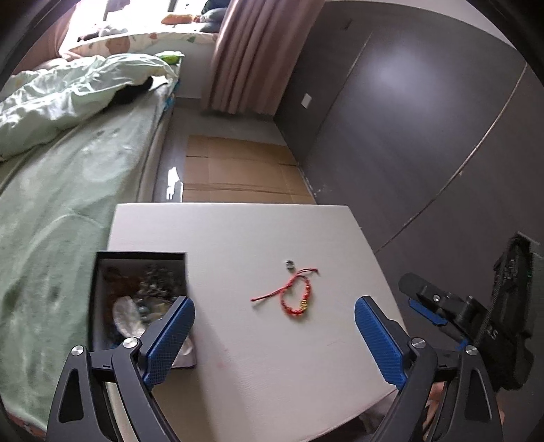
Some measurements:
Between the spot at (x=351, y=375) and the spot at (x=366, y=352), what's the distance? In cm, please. 4.3
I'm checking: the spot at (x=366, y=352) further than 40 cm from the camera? No
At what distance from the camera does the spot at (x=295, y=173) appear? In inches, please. 49.2
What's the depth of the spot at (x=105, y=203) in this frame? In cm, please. 26.4
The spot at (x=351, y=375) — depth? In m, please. 0.213
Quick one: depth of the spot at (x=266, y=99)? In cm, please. 145.5
